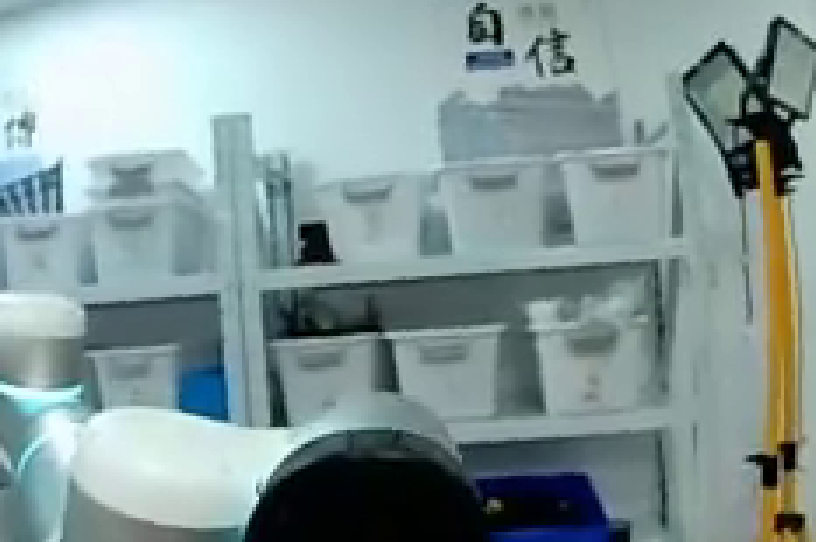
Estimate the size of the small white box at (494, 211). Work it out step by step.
True span ≈ 22.2 cm
Opposite edges: (490, 161), (497, 248)
Span in the image = √((497 − 490)² + (248 − 161)²) = 87 px
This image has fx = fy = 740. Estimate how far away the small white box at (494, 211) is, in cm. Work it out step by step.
Distance = focal length × true span / span in the image = 740 × 22.2 / 87 = 188.8 cm
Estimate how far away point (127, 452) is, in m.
0.34
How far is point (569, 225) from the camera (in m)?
1.84
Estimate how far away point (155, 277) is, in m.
2.08
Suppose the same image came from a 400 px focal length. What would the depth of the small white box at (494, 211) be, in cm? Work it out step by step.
Distance = focal length × true span / span in the image = 400 × 22.2 / 87 = 102.1 cm
